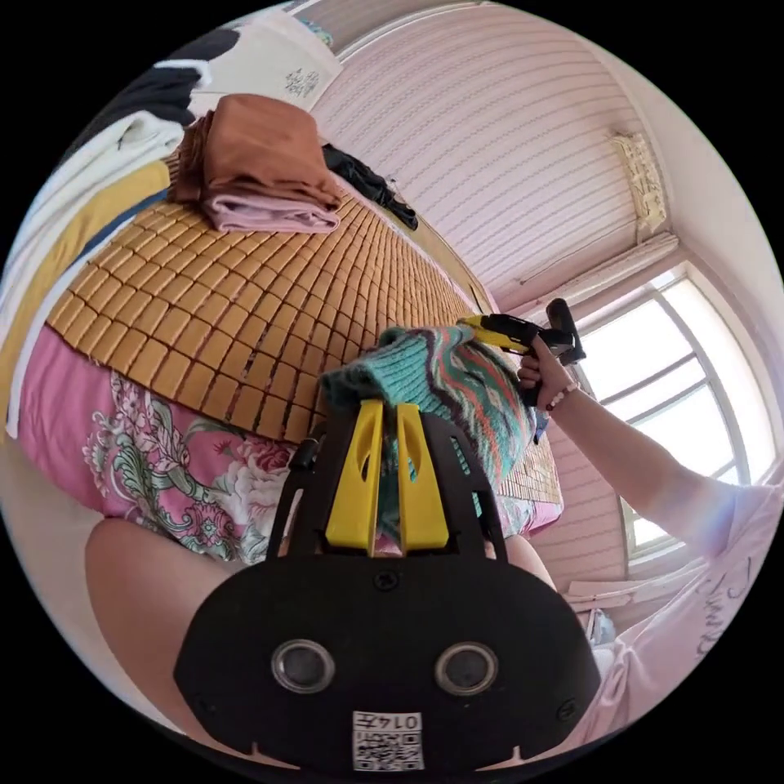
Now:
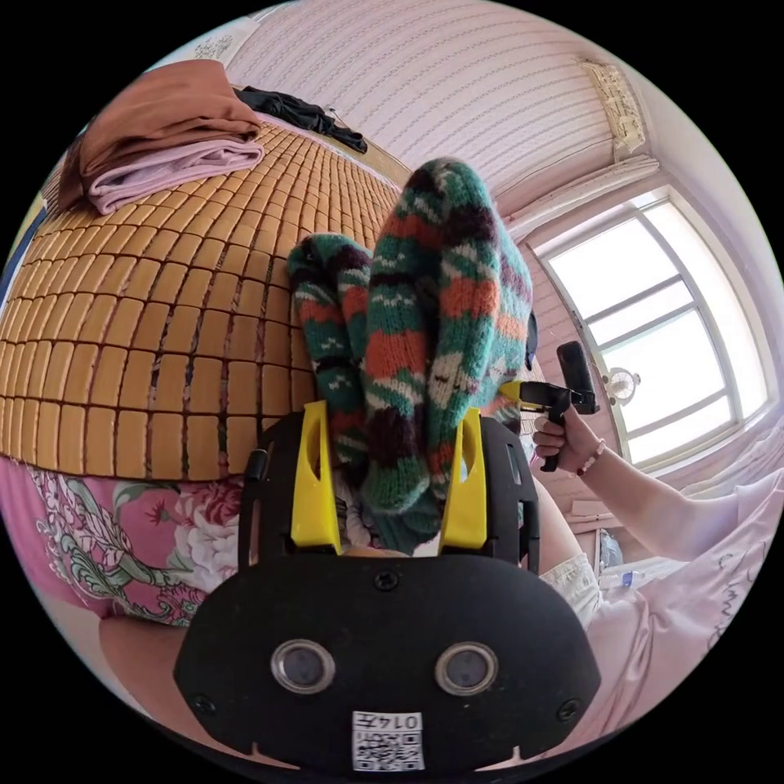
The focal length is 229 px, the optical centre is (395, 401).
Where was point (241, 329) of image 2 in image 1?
[311, 354]
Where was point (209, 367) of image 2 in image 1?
[287, 371]
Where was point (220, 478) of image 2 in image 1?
[277, 440]
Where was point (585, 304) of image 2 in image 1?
[603, 387]
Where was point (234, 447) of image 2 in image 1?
[293, 424]
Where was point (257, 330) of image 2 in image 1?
[321, 358]
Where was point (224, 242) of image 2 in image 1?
[307, 291]
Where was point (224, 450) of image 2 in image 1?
[284, 424]
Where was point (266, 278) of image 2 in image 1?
[332, 326]
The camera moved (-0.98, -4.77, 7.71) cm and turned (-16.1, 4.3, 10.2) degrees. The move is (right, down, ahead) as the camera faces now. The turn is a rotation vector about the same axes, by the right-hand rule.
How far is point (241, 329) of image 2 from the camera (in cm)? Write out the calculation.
Match in image 1: (311, 354)
Lens distortion: too large to triangulate
Estimated depth ~ 15.7 cm
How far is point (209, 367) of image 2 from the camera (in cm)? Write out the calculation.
Match in image 1: (287, 371)
Lens distortion: too large to triangulate
Estimated depth ~ 13.2 cm
